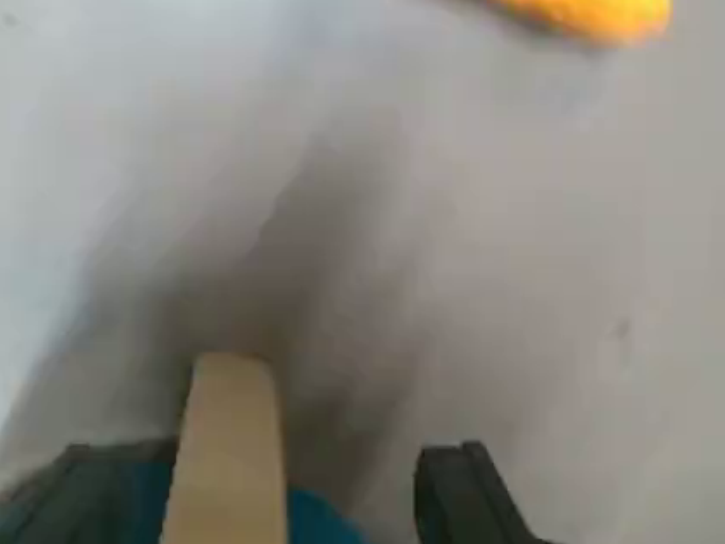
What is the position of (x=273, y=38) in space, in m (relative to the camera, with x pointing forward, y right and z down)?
(0.241, -0.033, -0.086)

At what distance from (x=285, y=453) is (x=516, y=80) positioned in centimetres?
18.8

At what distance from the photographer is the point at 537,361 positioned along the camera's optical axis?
31.0 cm

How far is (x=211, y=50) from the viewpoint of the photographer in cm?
23.9

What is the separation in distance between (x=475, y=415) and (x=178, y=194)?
6.58 inches

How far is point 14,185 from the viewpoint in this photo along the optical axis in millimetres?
242

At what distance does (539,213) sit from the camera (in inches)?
11.21

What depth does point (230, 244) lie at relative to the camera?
0.265 meters

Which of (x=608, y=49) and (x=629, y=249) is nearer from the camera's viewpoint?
(x=608, y=49)

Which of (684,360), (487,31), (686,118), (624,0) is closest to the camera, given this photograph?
(624,0)

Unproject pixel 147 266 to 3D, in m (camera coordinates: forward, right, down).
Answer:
(0.262, -0.086, -0.002)

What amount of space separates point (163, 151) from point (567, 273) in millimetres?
178

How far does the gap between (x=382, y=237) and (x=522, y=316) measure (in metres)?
0.075

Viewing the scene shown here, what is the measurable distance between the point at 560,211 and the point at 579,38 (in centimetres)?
7.0

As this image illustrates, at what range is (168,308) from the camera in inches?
10.59

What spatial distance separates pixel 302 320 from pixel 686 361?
18.4 centimetres

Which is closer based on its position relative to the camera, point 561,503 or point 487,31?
point 487,31

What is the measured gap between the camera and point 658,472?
13.60 inches

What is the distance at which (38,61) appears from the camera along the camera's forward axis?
9.00 inches

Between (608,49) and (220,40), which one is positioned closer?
(220,40)

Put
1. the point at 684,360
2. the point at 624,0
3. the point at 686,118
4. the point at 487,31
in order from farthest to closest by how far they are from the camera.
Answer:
the point at 684,360, the point at 686,118, the point at 487,31, the point at 624,0

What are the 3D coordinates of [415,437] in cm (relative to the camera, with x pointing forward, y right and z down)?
(31.2, 2.4, 7.6)

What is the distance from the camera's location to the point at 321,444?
30.5cm
